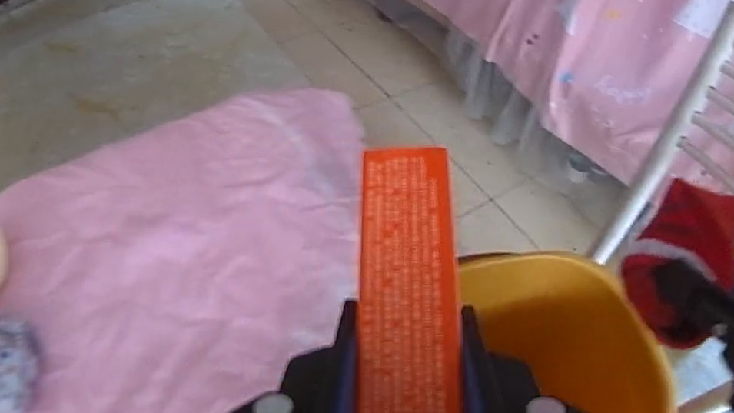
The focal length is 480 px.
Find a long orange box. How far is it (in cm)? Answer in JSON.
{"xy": [410, 309], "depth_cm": 10.8}
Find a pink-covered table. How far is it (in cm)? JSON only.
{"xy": [185, 217], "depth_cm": 24.1}
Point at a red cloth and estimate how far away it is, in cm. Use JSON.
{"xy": [700, 240], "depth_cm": 17.0}
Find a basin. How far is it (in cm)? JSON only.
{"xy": [562, 340], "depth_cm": 46.3}
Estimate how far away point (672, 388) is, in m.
0.324
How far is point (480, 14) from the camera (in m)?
1.291
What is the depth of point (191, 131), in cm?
28.4
